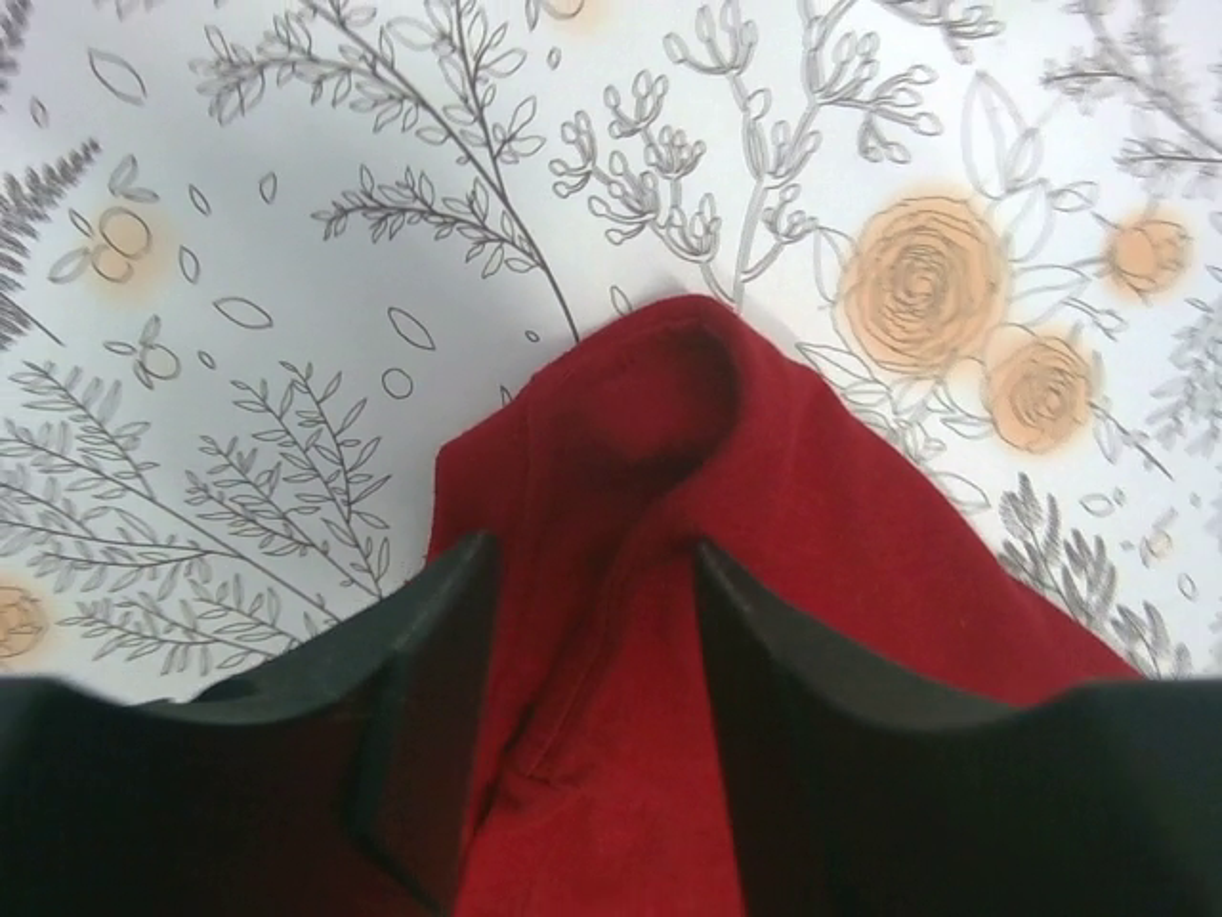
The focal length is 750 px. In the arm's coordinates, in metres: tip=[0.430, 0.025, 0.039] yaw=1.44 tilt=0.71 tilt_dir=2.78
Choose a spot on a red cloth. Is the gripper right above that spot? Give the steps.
Red cloth: pixel (669, 434)
Spot straight below the gripper: (579, 540)
Gap right in the image ≈ 0.019 m
Gap up in the image ≈ 0.023 m
Image right, in the arm's axes = (cos(yaw), sin(yaw)) = (cos(1.44), sin(1.44)) = (0.130, 0.991)
Image up, in the arm's axes = (-sin(yaw), cos(yaw)) = (-0.991, 0.130)
Move = gap right × image right + gap up × image up = 0.019 × (0.130, 0.991) + 0.023 × (-0.991, 0.130) = (-0.020, 0.022) m
Goal = tip + move = (0.430, 0.025) + (-0.020, 0.022) = (0.410, 0.047) m
Distance to move = √((-0.020)² + 0.022²) = 0.030 m
Lined up (within 0.02 m)? 0.030 ≥ 0.02, so no
